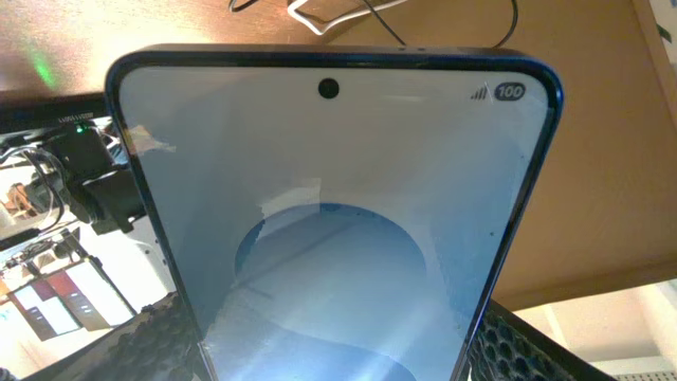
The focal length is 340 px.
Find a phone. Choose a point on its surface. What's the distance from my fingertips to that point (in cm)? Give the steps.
Where the fingertips would meet: pixel (335, 312), depth ≈ 9.5 cm
Phone: pixel (336, 163), depth ≈ 6.4 cm
Ahead = object depth − fingertip depth = 6.4 − 9.5 = -3.1 cm
Right of the fingertips ≈ 0.1 cm
Down from the fingertips ≈ -3.9 cm
Total distance = √(ahead² + right² + down²) = √((-3.1)² + 0.1² + (-3.9)²) = 5.0 cm
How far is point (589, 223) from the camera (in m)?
0.751
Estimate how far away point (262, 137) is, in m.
0.062
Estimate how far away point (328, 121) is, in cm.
6.0
